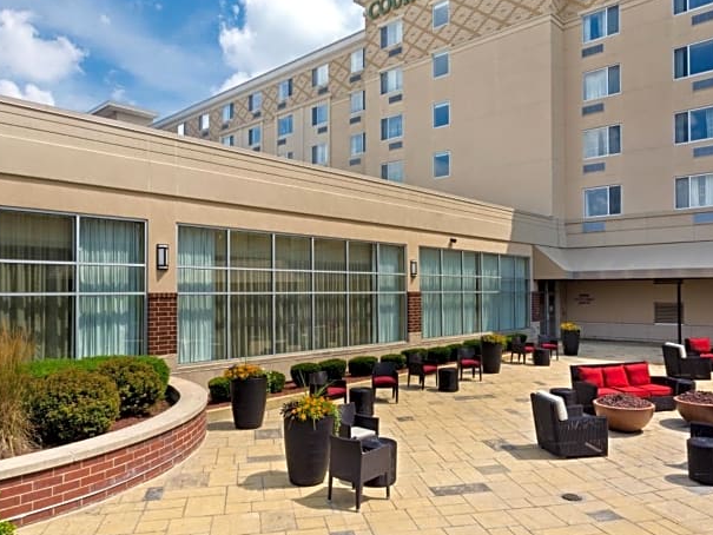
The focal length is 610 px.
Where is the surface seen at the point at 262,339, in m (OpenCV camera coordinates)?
(-2.13, 1.66, 14.62)

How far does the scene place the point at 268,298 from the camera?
14760 millimetres

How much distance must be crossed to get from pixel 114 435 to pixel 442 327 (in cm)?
1373

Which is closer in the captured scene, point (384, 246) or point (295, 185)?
point (295, 185)

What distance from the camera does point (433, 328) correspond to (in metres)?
19.8

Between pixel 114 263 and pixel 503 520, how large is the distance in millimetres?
8764

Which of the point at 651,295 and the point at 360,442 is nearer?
the point at 360,442

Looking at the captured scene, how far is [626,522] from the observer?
21.0ft

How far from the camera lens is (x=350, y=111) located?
36.0 metres

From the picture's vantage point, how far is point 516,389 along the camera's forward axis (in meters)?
14.6

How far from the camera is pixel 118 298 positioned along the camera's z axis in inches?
482

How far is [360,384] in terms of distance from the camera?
50.3 ft

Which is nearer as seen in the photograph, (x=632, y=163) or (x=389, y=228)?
(x=389, y=228)

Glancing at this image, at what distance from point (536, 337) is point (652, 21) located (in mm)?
13561

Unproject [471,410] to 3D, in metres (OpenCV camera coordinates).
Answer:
(2.35, 2.88, 12.31)

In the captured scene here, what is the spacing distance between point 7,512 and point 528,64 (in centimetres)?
2463

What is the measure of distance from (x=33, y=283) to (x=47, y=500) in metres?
5.29

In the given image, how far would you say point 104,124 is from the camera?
11.7 metres

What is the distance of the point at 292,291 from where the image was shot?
15.3 metres

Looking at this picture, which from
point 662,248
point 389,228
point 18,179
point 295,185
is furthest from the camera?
point 662,248

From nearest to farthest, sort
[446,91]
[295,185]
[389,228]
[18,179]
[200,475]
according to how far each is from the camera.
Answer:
[200,475], [18,179], [295,185], [389,228], [446,91]

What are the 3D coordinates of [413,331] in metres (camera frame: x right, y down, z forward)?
(1.77, 1.94, 18.68)

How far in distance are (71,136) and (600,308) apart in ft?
69.6
